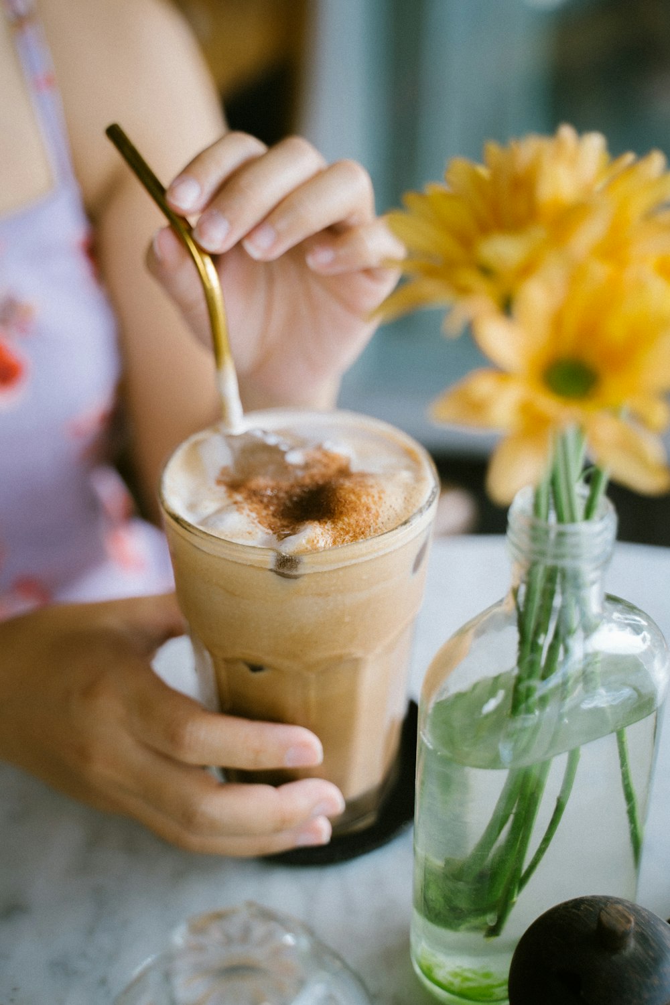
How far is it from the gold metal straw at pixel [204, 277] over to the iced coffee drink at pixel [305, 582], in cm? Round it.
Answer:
approx. 11 centimetres
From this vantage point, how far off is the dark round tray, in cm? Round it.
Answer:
approx. 44 centimetres
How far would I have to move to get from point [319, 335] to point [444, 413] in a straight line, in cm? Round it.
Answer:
approx. 27 centimetres
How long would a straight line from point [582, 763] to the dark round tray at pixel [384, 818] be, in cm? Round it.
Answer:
approx. 11 centimetres
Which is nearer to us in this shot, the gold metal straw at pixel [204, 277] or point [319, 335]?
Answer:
the gold metal straw at pixel [204, 277]
